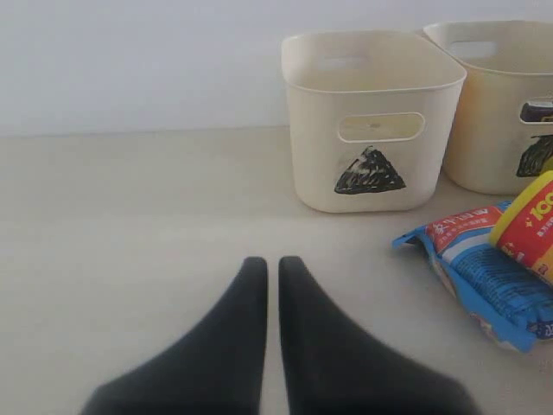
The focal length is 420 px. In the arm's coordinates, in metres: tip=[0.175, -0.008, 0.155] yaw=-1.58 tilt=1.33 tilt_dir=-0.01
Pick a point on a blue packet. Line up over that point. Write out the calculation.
Blue packet: at (492, 277)
Spot straight below the gripper: below the image
Error right in the image ≈ 0.153 m
Error up in the image ≈ 0.137 m
Image right, in the arm's axes = (cos(yaw), sin(yaw)) = (cos(-1.58), sin(-1.58)) = (-0.009, -1.000)
Image up, in the arm's axes = (-sin(yaw), cos(yaw)) = (1.000, -0.009)
Move = error right × image right + error up × image up = 0.153 × (-0.009, -1.000) + 0.137 × (1.000, -0.009) = (0.136, -0.154) m
New position = tip + move = (0.175, -0.008) + (0.136, -0.154) = (0.311, -0.162) m
Distance to move = √(0.136² + (-0.154)²) = 0.205 m
Lined up already (within 0.02 m)? 0.205 ≥ 0.02, so no
